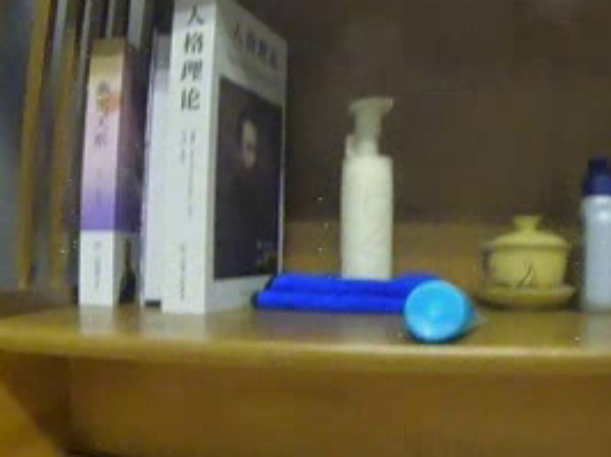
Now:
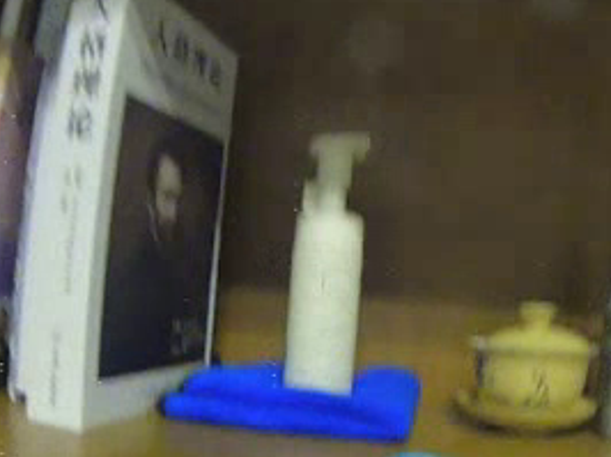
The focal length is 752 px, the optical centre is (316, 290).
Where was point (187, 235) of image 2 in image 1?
[262, 177]
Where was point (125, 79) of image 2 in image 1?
[218, 65]
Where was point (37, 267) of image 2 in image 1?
[164, 204]
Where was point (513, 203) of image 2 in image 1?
[506, 143]
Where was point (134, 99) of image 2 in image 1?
[225, 79]
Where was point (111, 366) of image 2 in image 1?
[221, 270]
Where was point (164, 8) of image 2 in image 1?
[237, 12]
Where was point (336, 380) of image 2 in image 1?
[380, 273]
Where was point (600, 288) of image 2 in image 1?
[574, 198]
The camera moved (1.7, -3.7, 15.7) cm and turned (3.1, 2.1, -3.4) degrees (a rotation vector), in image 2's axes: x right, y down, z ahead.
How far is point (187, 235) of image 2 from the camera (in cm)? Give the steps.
In image 1: (262, 177)
Lens distortion: too large to triangulate
Depth: about 43.2 cm
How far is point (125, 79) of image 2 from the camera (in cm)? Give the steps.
In image 1: (218, 65)
Lens distortion: too large to triangulate
Depth: about 34.7 cm
